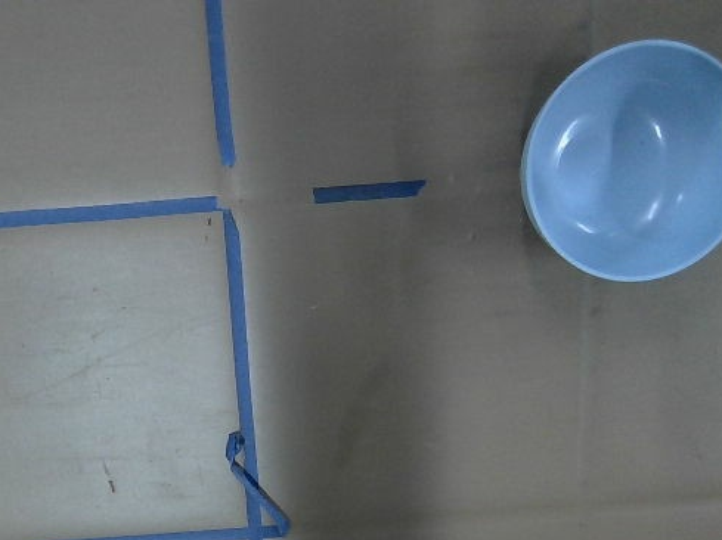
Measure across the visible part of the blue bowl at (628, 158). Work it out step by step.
True size: about 13.3 cm
Edges: (626, 45), (626, 281)
Size in the image = 281 - 45 = 236 px
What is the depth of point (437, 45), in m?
0.429
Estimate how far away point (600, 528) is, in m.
0.500
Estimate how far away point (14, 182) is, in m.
0.446
